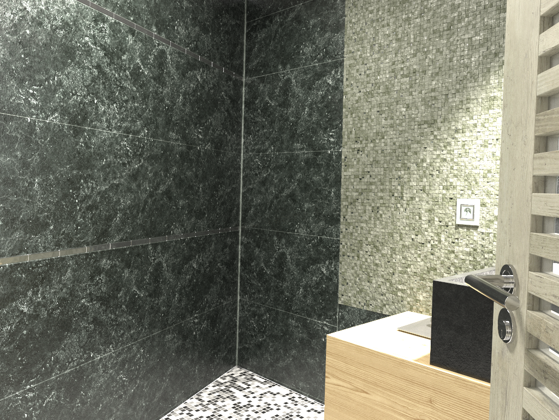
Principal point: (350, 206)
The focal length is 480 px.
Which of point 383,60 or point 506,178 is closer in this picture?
point 506,178

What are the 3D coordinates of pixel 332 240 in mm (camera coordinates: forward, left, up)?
(3004, 116, -217)

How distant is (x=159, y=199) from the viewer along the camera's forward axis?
271cm

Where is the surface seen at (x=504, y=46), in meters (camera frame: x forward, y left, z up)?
(2.25, -0.72, 0.76)

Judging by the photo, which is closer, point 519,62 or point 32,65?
point 519,62

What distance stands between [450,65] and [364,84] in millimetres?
570

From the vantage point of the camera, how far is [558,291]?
0.71 m

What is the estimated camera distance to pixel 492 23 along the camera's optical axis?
2.29 meters

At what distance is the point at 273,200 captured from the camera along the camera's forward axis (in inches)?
133

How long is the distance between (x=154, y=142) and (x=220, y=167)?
722mm

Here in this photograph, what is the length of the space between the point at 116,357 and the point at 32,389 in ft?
1.56

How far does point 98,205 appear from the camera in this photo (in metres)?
2.28

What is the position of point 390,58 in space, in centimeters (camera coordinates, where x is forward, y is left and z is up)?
(270, -22, 83)

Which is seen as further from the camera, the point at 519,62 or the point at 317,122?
the point at 317,122

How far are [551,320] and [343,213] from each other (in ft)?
7.31

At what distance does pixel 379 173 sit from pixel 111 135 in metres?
1.41

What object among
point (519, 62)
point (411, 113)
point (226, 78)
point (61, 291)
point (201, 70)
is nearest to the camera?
point (519, 62)

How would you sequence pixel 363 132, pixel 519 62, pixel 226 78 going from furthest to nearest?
pixel 226 78, pixel 363 132, pixel 519 62

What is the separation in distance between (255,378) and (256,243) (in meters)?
0.97

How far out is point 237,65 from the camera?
3.51 metres

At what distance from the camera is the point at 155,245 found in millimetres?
2698

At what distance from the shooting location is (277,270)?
3.36 metres

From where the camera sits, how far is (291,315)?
3.27 metres
